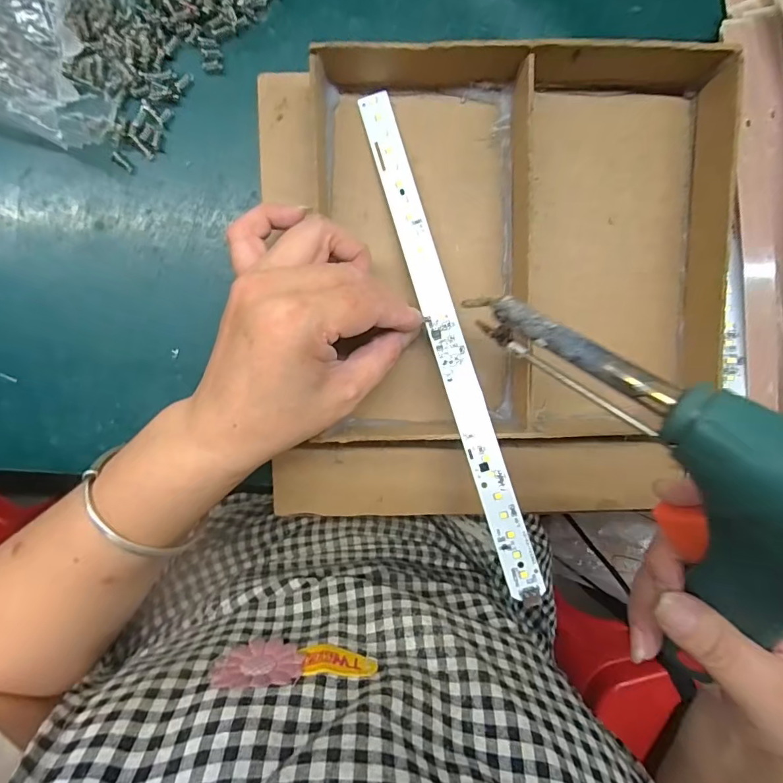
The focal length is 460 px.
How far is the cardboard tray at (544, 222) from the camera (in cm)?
26.2
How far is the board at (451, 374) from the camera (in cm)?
25.0
